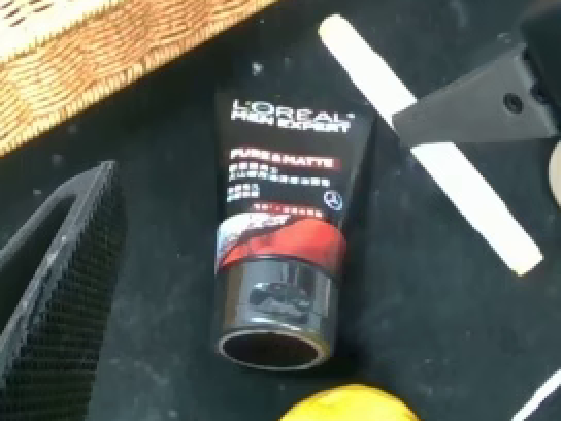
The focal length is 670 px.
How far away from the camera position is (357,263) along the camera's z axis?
0.980 feet

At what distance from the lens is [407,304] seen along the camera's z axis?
0.294 metres

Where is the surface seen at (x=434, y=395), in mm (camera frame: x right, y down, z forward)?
(66, 78, 282)

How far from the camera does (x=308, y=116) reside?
313 millimetres

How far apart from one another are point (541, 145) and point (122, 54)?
205mm

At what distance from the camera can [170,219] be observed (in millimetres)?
299

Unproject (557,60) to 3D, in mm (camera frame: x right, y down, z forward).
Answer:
(76, -41, 176)

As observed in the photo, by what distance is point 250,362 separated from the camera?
0.874 feet

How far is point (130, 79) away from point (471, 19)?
0.178m

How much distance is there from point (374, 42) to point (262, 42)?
57 mm

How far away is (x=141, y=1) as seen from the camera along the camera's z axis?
27.7cm

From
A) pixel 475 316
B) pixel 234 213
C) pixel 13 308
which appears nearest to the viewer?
pixel 13 308

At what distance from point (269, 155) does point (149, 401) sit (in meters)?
0.112

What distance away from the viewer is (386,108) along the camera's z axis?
0.323m

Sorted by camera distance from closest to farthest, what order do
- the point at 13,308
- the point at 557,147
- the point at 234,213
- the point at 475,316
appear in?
the point at 13,308
the point at 234,213
the point at 475,316
the point at 557,147

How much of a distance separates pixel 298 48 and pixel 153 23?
2.92 inches

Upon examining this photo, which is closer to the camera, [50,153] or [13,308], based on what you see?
[13,308]

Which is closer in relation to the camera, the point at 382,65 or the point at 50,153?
the point at 50,153

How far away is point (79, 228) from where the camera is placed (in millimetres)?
99

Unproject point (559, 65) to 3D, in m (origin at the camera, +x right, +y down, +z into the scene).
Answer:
(0.076, -0.040, 0.177)

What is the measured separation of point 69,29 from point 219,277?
112 millimetres

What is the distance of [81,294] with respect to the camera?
0.099 m

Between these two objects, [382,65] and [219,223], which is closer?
[219,223]
